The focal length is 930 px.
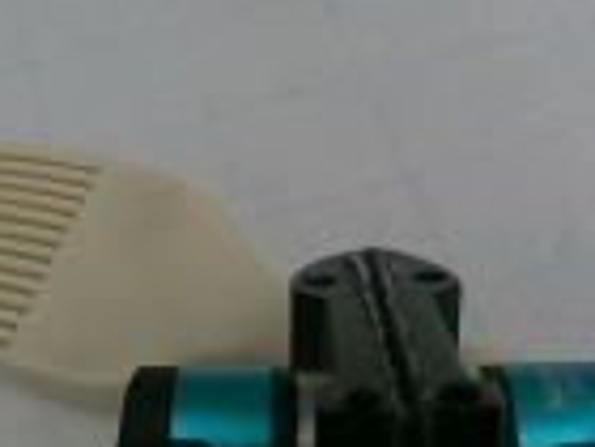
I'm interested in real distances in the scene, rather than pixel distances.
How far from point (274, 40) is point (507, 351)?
62 millimetres

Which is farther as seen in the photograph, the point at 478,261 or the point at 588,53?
the point at 588,53

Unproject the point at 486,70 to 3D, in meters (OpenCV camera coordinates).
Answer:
(0.028, -0.023, 0.140)

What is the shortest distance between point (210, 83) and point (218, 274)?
39 millimetres

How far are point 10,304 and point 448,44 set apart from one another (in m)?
0.075

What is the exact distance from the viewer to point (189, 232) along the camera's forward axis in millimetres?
124

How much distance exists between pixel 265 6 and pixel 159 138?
0.031 m

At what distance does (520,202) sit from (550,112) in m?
0.017

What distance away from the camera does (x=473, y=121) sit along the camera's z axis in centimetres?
13.5

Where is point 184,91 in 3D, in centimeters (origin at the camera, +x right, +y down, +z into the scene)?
(-1.7, -1.9, 13.9)

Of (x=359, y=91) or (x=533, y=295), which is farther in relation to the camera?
(x=359, y=91)

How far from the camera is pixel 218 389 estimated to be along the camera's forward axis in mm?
80

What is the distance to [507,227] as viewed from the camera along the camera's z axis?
4.88 inches

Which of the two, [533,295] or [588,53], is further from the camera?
[588,53]

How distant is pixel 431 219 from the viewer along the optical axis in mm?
125

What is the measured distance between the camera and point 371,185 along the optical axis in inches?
5.06

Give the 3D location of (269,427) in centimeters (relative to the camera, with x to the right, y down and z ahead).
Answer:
(-0.2, 1.7, 7.6)

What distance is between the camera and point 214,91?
13.9 cm

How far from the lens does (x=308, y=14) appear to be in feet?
0.486

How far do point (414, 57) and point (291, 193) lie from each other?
3.1cm

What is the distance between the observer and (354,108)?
137 mm
